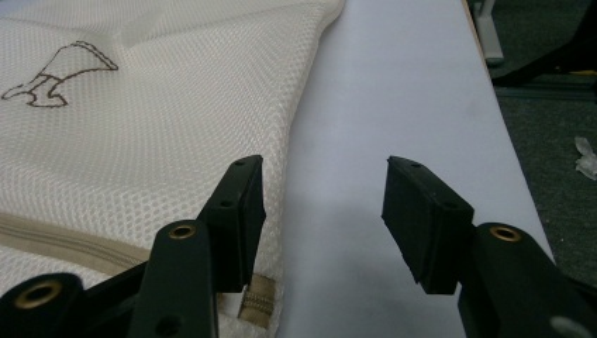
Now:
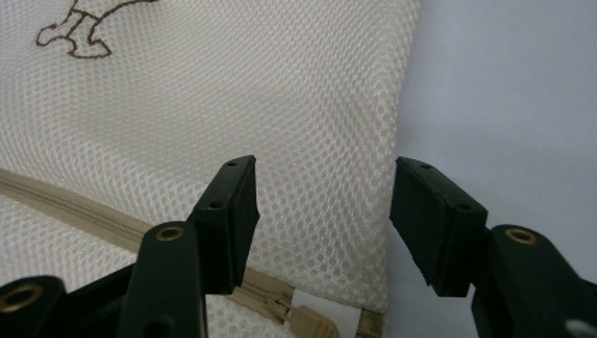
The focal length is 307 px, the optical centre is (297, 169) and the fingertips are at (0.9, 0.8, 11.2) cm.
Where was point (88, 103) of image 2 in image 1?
[35, 138]
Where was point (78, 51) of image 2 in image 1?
[36, 102]
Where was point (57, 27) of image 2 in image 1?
[22, 86]
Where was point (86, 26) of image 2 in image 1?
[49, 84]
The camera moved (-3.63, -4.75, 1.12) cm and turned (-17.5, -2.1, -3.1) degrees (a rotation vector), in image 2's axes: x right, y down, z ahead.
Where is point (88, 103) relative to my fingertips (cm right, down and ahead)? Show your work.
Same point in image 1: (35, 138)
Lens distortion: small
With the camera's turn undone = (35, 138) rotated by (17.5, 2.1, 3.1) degrees = (37, 24)
Parallax in y = 24 - 103 = -79 px
Pixels from centre = 24 - 169 = -145 px
Depth = (focal length * move down - pixels from centre * move ahead) / parallax = (307 * (-4.75) - (-145) * 1.12) / (-79) = (-1458.25 - (-162.4)) / (-79) = -1295.85 / (-79) = 16.4 cm
Right of the camera ~ -11.3 cm
Down from the camera ~ -3.6 cm
From the fingertips = (right, down, depth) - fingertips = (-11.3, -3.6, 16.4) - (0.9, 0.8, 11.2) = (-12.2, -4.4, 5.2) cm
Is that point where the fingertips would close? no
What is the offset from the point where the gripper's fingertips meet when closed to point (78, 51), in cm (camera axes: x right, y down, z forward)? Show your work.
Same point in image 1: (36, 102)
Lens distortion: small
With the camera's turn undone = (36, 102) rotated by (17.5, 2.1, 3.1) degrees = (30, -19)
Parallax in y = -19 - 51 = -70 px
Pixels from centre = -19 - 169 = -188 px
Depth = (focal length * move down - pixels from centre * move ahead) / parallax = (307 * (-4.75) - (-188) * 1.12) / (-70) = (-1458.25 - (-210.56)) / (-70) = -1247.69 / (-70) = 17.8 cm
Right of the camera ~ -12.8 cm
Down from the camera ~ -7.0 cm
From the fingertips = (right, down, depth) - fingertips = (-12.8, -7.0, 17.8) - (0.9, 0.8, 11.2) = (-13.7, -7.8, 6.6) cm
Is that point where the fingertips would close? no
